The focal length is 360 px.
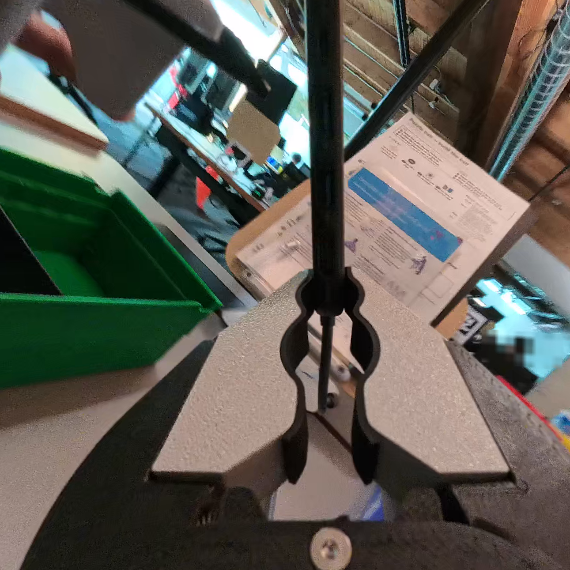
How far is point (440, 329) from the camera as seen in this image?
49.2 cm

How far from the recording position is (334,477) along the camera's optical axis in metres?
0.445

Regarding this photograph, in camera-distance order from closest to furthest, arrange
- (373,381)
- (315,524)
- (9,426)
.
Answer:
(315,524) < (373,381) < (9,426)

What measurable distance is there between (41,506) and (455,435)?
27.7 cm

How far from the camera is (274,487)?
74 mm

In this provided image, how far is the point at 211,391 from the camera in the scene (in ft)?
0.265

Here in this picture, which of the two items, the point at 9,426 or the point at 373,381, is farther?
the point at 9,426

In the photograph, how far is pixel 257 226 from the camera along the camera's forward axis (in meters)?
0.578

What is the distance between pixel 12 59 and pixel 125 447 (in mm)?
1179

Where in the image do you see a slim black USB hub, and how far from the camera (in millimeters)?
[322,85], 110 millimeters

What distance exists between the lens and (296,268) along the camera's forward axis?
54.1cm

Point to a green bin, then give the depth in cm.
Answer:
(44, 315), 24.9 cm

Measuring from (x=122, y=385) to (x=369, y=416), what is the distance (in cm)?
34.4

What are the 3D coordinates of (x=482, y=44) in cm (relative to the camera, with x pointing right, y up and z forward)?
(172.0, 204.9, 295.0)

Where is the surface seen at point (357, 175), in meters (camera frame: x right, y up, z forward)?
(0.131, 0.184, 0.602)

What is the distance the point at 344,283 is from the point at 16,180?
395 millimetres

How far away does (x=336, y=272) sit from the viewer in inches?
4.76

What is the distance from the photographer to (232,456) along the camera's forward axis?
66 millimetres
